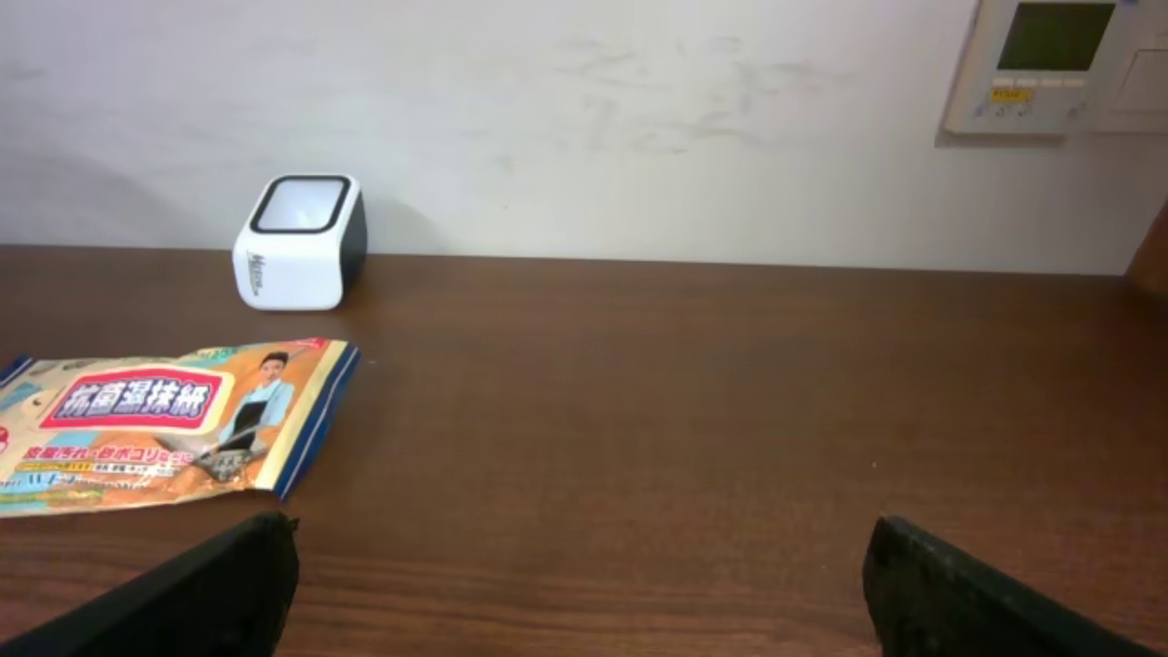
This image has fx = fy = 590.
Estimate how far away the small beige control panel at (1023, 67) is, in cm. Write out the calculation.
Physical size ≈ 13.4 cm
Opposite edges: (962, 67), (1117, 67)
Size in the image = 1117 − 962 = 155 px
Distance from the camera = focal length × physical size / size in the image = 590 × 13.4 / 155 = 51.0 cm
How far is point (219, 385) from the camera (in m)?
0.355
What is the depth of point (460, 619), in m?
0.265
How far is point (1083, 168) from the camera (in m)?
0.573
